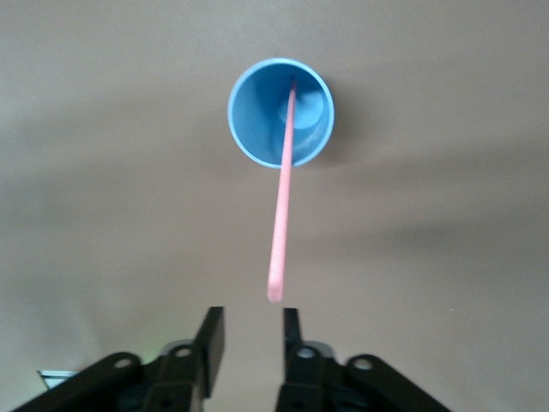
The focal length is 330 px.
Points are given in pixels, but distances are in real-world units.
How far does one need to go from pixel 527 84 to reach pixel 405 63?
4.25 inches

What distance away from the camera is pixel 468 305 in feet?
1.255

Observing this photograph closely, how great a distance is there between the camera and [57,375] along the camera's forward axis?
59.7 centimetres

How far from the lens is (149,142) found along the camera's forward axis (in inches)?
15.32

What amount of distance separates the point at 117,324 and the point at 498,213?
0.539 meters

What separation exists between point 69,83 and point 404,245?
427 millimetres

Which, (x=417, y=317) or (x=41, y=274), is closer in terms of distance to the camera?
(x=417, y=317)

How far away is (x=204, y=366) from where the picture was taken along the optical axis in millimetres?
123

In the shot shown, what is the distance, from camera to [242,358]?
487 mm

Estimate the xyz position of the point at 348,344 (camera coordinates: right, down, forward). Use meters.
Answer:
(0.095, 0.182, 0.438)

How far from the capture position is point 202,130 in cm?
37.1

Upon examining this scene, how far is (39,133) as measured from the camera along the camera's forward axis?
41.5 centimetres

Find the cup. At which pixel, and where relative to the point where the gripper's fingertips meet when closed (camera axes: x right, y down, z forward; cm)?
(257, 129), offset (-0.6, -13.0, 13.6)

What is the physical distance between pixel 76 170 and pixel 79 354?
33.7 centimetres

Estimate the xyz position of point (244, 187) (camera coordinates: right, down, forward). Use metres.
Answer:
(-0.037, -0.023, 0.385)

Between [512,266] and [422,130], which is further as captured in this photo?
[512,266]

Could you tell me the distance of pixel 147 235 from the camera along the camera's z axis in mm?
439

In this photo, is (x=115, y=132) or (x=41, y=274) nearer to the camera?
(x=115, y=132)
